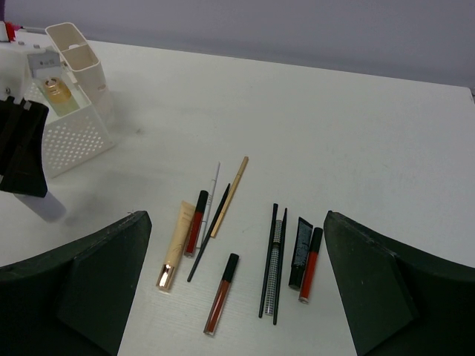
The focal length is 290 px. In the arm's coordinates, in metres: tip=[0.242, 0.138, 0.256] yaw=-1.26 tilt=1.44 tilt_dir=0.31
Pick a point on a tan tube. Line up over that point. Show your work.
Tan tube: at (176, 245)
Going straight down, the gripper lands at: (240, 308)
Offset right in the picture ≈ -0.088 m
Offset up in the picture ≈ 0.077 m
Picture right, in the arm's axes = (cos(yaw), sin(yaw)) = (cos(-1.26), sin(-1.26)) = (0.306, -0.952)
Picture up, in the arm's axes = (-sin(yaw), cos(yaw)) = (0.952, 0.306)
Move = offset right * picture right + offset up * picture up = -0.088 * (0.306, -0.952) + 0.077 * (0.952, 0.306) = (0.046, 0.107) m
New position = tip + move = (0.242, 0.138) + (0.046, 0.107) = (0.288, 0.245) m
Distance to move = sqrt(0.046^2 + 0.107^2) = 0.116 m
Lined up already (within 0.02 m)? 0.116 >= 0.02, so no
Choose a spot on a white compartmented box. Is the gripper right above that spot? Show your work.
White compartmented box: at (74, 140)
Going straight down, the gripper lands at: (240, 308)
Offset right in the picture ≈ -0.261 m
Offset up in the picture ≈ 0.237 m
Picture right, in the arm's axes = (cos(yaw), sin(yaw)) = (cos(-1.26), sin(-1.26)) = (0.306, -0.952)
Picture up, in the arm's axes = (-sin(yaw), cos(yaw)) = (0.952, 0.306)
Move = offset right * picture right + offset up * picture up = -0.261 * (0.306, -0.952) + 0.237 * (0.952, 0.306) = (0.146, 0.321) m
New position = tip + move = (0.242, 0.138) + (0.146, 0.321) = (0.388, 0.459) m
Distance to move = sqrt(0.146^2 + 0.321^2) = 0.353 m
Lined up (within 0.02 m)? 0.353 >= 0.02, so no
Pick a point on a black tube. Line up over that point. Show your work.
Black tube: at (300, 252)
Going straight down, the gripper lands at: (240, 308)
Offset right in the picture ≈ 0.080 m
Offset up in the picture ≈ 0.067 m
Picture right, in the arm's axes = (cos(yaw), sin(yaw)) = (cos(-1.26), sin(-1.26)) = (0.306, -0.952)
Picture up, in the arm's axes = (-sin(yaw), cos(yaw)) = (0.952, 0.306)
Move = offset right * picture right + offset up * picture up = 0.080 * (0.306, -0.952) + 0.067 * (0.952, 0.306) = (0.088, -0.056) m
New position = tip + move = (0.242, 0.138) + (0.088, -0.056) = (0.330, 0.082) m
Distance to move = sqrt(0.088^2 + (-0.056)^2) = 0.104 m
Lined up already (within 0.02 m)? 0.104 >= 0.02, so no
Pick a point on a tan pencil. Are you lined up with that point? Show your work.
Tan pencil: at (235, 185)
Going straight down, the gripper lands at: (240, 308)
Offset right in the picture ≈ -0.006 m
Offset up in the picture ≈ 0.180 m
Picture right, in the arm's axes = (cos(yaw), sin(yaw)) = (cos(-1.26), sin(-1.26)) = (0.306, -0.952)
Picture up, in the arm's axes = (-sin(yaw), cos(yaw)) = (0.952, 0.306)
Move = offset right * picture right + offset up * picture up = -0.006 * (0.306, -0.952) + 0.180 * (0.952, 0.306) = (0.170, 0.061) m
New position = tip + move = (0.242, 0.138) + (0.170, 0.061) = (0.412, 0.199) m
Distance to move = sqrt(0.170^2 + 0.061^2) = 0.181 m
Lined up (within 0.02 m)? 0.181 >= 0.02, so no
